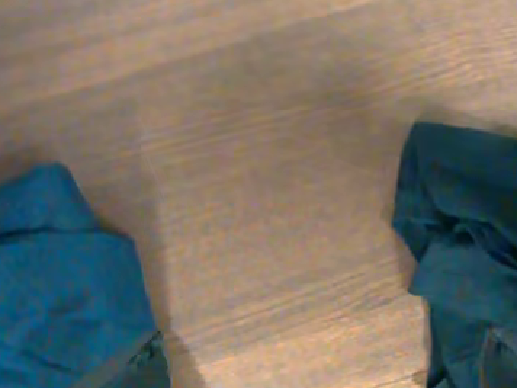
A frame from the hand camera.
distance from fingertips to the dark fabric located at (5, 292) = 0.373m.
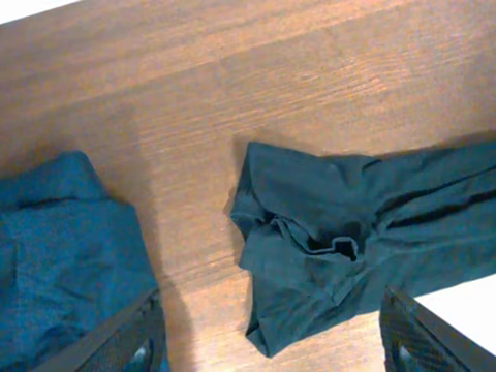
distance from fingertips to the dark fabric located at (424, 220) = 0.340m.
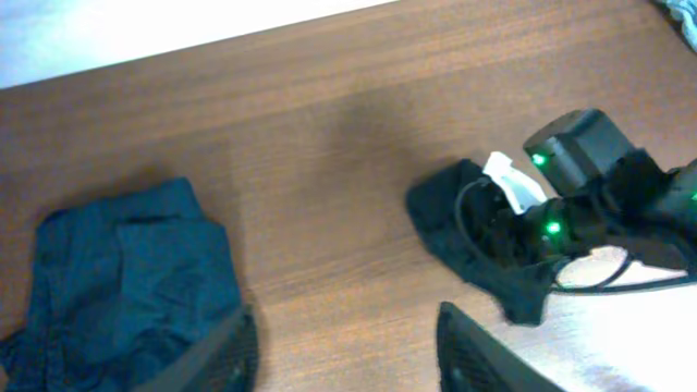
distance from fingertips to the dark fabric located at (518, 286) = 0.424m.
